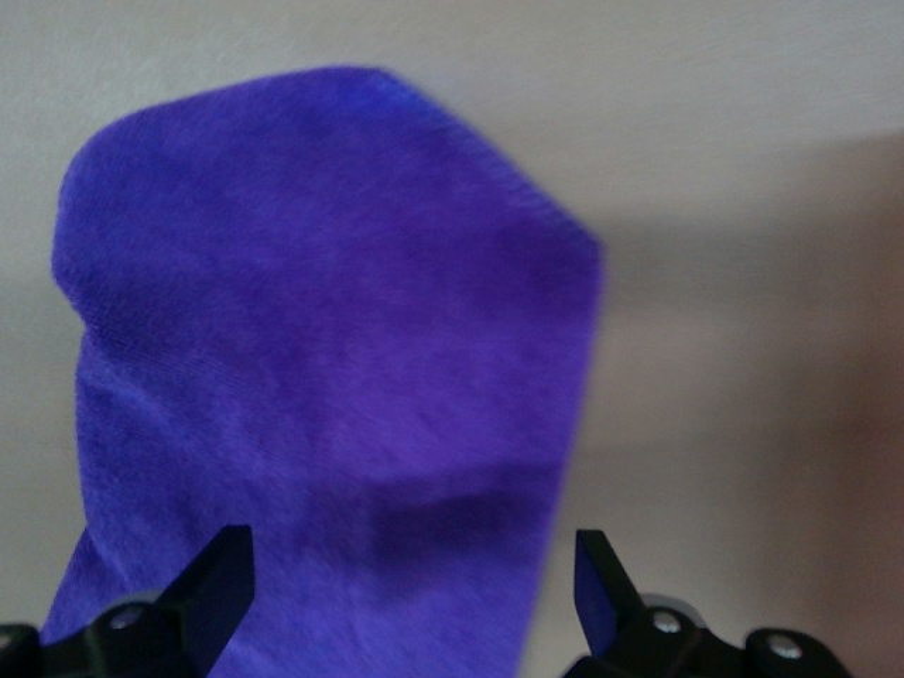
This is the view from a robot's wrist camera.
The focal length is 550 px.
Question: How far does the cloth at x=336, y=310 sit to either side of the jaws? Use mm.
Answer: left 26 mm

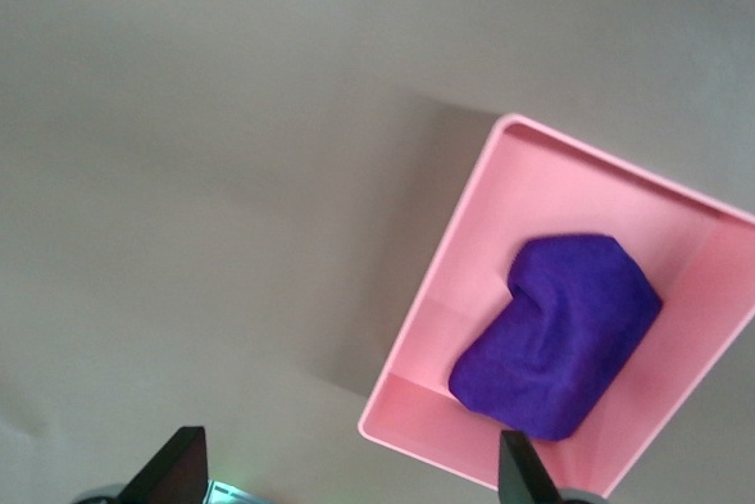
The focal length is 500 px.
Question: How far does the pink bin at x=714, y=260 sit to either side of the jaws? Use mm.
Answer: right 300 mm

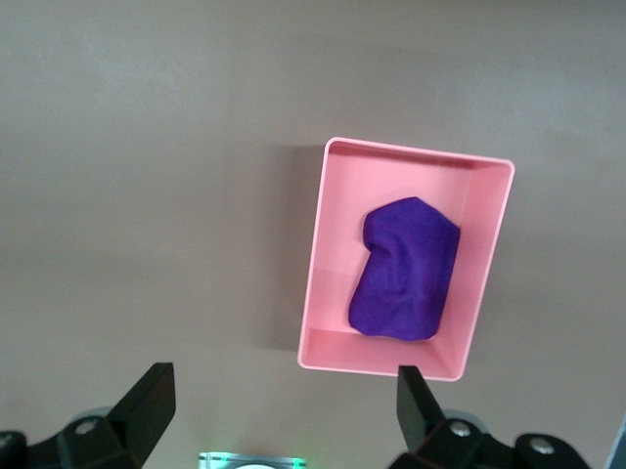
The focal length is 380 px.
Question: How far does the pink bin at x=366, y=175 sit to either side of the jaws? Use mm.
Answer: right 91 mm

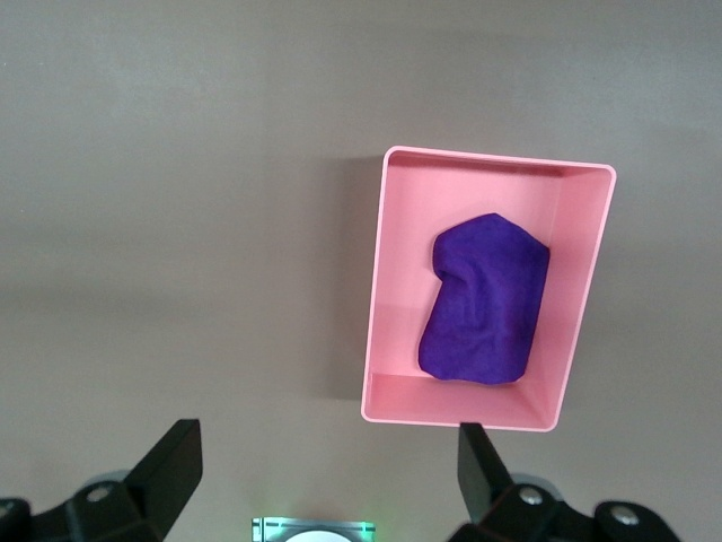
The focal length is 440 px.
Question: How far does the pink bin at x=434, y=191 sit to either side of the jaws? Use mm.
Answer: right 104 mm

